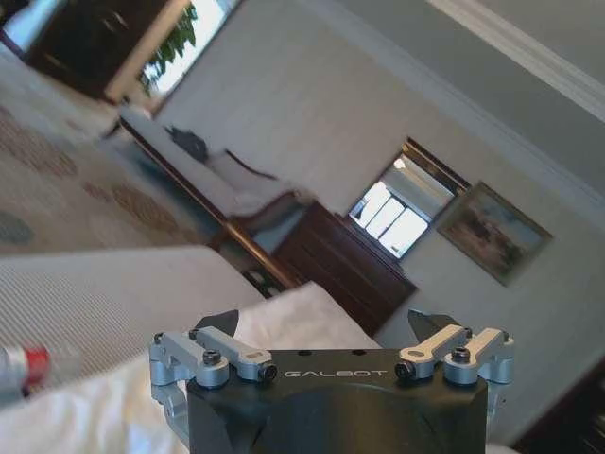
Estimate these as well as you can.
Prompt: What depth would a depth sensor at the camera report for the point at x=244, y=20, in centimetres?
Response: 392 centimetres.

Prompt: depth of the point at x=402, y=95
Answer in centimetres.
Response: 359 centimetres.

Prompt: Give me the range from the camera to the point at x=208, y=150. Answer in centimetres.
Response: 396 centimetres.

Prompt: What distance is the point at x=372, y=327 from the camera at, in centimetres?
Response: 318 centimetres.

Prompt: Next: the point at x=186, y=271 or the point at x=304, y=226, which is closer to the camera?
Response: The point at x=186, y=271.

Prompt: How far from the camera would you say the point at x=108, y=16 is, in centimetres?
Response: 383 centimetres.

Prompt: distance from the point at x=244, y=20 to the point at x=372, y=327, in centimetres?
Response: 337 centimetres.

